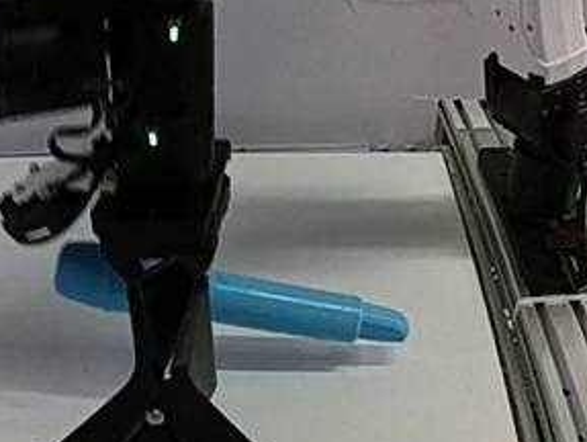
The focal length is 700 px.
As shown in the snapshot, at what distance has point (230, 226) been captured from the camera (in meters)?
0.608

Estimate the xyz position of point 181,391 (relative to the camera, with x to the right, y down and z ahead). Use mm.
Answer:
(-23, 35, 140)

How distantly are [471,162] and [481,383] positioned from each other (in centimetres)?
26.8

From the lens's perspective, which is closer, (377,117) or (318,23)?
(318,23)

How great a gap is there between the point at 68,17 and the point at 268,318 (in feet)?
0.743

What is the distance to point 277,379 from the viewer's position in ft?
1.521

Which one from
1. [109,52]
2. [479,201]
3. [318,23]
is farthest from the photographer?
[318,23]

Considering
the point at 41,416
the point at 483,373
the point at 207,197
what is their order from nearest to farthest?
the point at 207,197, the point at 41,416, the point at 483,373

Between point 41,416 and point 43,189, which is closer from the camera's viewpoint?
point 43,189

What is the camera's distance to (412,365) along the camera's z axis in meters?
0.472

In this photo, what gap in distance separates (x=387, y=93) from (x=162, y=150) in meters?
0.409

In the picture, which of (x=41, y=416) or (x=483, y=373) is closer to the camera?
(x=41, y=416)

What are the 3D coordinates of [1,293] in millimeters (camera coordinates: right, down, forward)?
(-239, 61, 536)

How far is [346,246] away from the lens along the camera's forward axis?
579 mm

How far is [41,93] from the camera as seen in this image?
321 mm

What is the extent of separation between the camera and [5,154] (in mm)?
764

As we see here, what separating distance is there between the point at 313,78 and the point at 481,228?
243mm

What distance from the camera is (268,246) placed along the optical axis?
22.98 inches

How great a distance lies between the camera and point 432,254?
1.866 feet

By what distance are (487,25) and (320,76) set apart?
7.24 inches

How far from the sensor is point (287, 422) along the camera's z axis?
43.4 centimetres

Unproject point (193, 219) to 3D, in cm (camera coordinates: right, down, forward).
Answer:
(-5.4, -0.1, 37.1)

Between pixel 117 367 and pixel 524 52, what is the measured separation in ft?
1.199
